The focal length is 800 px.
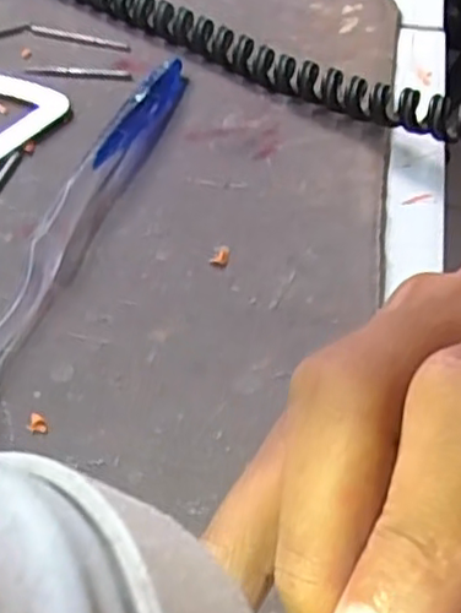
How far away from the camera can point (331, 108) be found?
0.29 m

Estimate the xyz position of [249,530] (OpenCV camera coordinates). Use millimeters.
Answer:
(3, 37, 131)

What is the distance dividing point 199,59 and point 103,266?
113 mm

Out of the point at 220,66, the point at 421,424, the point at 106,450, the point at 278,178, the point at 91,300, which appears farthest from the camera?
the point at 220,66

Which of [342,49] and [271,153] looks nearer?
[271,153]

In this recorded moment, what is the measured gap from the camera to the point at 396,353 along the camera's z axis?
0.13 metres

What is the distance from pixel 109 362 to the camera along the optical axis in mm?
230

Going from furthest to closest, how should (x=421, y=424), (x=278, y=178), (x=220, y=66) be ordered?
(x=220, y=66)
(x=278, y=178)
(x=421, y=424)

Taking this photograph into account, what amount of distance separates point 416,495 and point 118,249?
0.17 metres

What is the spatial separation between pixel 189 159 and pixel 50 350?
0.09 meters

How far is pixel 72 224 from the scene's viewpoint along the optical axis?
0.851ft

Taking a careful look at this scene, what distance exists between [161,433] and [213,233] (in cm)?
7.4

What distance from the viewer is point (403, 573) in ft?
0.36

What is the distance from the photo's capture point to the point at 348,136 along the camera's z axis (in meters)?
0.29

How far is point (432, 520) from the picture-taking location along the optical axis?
4.26 inches

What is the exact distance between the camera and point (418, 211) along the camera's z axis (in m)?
0.27

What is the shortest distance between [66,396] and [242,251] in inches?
2.85

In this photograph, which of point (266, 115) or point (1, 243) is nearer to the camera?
point (1, 243)

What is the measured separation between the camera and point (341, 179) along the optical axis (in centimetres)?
27.6

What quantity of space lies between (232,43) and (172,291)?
4.70 inches

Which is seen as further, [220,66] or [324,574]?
[220,66]

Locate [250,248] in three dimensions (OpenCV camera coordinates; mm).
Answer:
(6, -18, 256)

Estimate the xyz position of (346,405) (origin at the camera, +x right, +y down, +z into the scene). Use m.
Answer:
(0.018, 0.015, 0.121)
